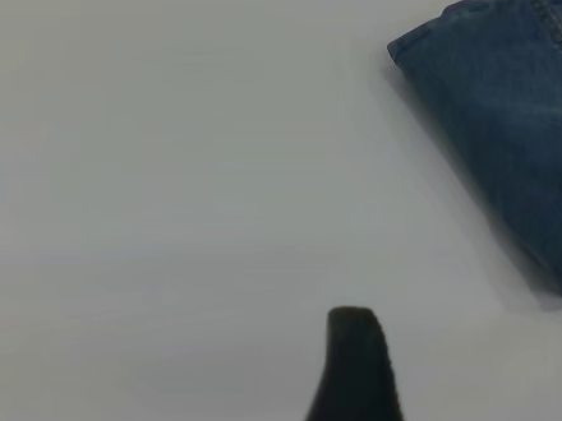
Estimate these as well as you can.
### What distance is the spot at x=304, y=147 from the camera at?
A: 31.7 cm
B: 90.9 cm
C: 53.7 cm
C

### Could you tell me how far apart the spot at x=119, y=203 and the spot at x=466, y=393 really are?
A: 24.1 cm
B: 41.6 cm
A

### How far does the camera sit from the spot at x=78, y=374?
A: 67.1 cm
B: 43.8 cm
B

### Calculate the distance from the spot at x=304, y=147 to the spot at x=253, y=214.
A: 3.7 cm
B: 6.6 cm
B

